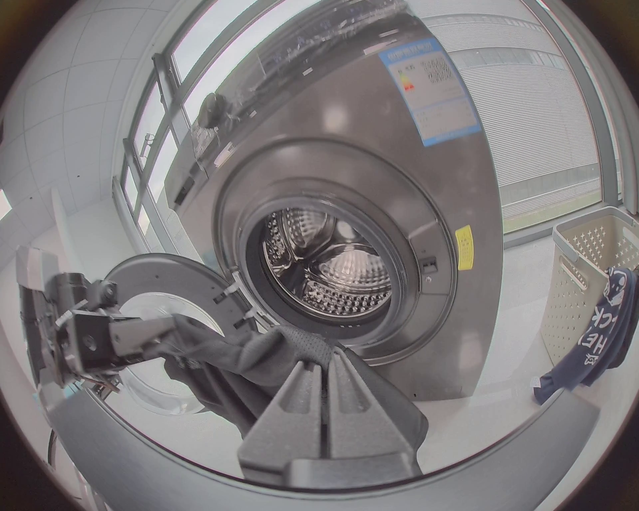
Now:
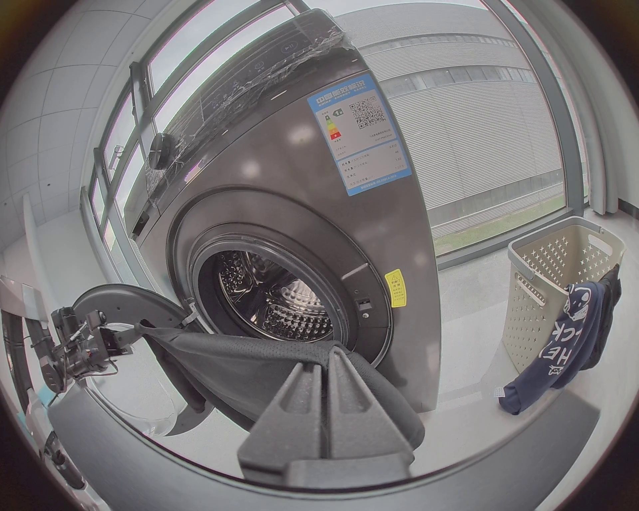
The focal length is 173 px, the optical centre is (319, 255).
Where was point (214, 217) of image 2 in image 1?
[271, 174]
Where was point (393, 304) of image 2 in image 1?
[460, 266]
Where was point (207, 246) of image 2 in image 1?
[261, 206]
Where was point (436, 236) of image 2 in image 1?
hidden
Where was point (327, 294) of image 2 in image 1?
[392, 253]
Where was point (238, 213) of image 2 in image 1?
[300, 167]
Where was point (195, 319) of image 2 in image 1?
[237, 289]
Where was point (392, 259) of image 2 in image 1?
[462, 216]
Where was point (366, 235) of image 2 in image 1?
[439, 189]
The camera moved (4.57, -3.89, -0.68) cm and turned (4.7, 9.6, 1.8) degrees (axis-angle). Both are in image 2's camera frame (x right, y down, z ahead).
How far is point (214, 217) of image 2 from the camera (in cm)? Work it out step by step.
In image 1: (271, 174)
Lens distortion: too large to triangulate
Estimated depth: about 22.9 cm
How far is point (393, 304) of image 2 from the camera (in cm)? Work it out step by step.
In image 1: (460, 266)
Lens distortion: too large to triangulate
Estimated depth: about 20.7 cm
